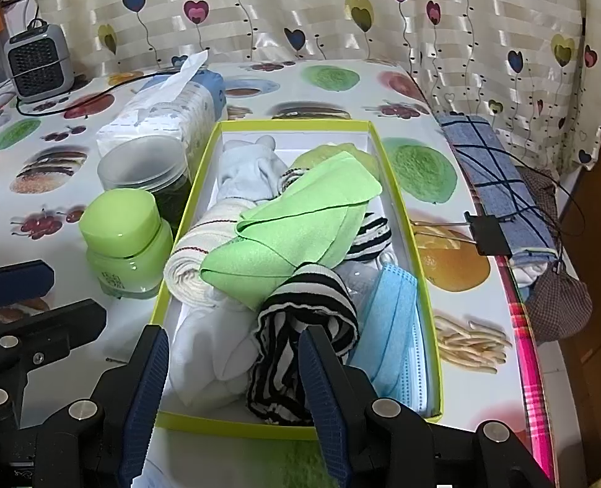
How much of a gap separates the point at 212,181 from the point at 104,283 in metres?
0.128

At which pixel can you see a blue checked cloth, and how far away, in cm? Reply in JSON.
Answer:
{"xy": [499, 184], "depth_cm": 63.6}

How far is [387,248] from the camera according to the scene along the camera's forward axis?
27.1 centimetres

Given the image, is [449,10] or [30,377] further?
[449,10]

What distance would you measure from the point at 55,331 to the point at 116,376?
4.9 cm

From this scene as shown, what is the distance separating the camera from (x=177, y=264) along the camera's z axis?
20.1 cm

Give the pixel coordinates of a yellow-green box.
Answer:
(394, 171)

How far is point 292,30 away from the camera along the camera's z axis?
652mm

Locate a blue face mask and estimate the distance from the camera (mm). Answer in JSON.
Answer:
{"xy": [394, 327], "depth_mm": 189}

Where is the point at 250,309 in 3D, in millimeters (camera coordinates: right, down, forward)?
(-22, 30, 169)

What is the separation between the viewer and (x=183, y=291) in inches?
8.36

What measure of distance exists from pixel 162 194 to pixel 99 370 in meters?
0.127

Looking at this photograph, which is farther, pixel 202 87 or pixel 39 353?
pixel 202 87

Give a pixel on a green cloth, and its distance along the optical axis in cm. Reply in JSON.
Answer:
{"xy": [295, 221], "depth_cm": 17.2}

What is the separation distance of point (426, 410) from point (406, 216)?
131 millimetres

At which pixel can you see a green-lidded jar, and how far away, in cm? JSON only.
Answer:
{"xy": [124, 243], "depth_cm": 20.6}

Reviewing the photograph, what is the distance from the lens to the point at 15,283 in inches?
5.40

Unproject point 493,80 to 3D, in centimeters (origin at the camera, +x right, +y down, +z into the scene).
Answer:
(43.4, -34.3, 69.6)

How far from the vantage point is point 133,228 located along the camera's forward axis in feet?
0.678

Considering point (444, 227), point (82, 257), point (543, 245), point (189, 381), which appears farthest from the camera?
point (543, 245)

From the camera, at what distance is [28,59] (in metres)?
0.467

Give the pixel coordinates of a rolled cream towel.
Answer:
(196, 264)

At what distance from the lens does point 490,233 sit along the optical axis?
0.294 m
